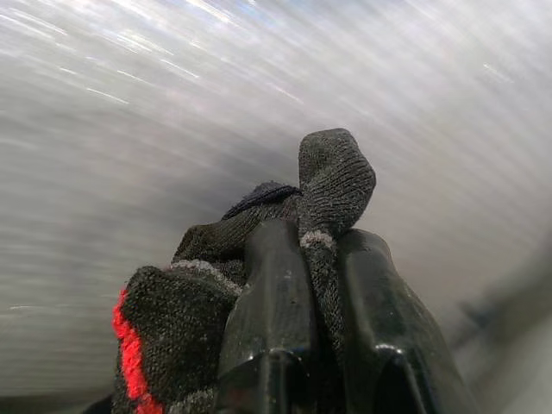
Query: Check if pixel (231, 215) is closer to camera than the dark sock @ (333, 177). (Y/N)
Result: N
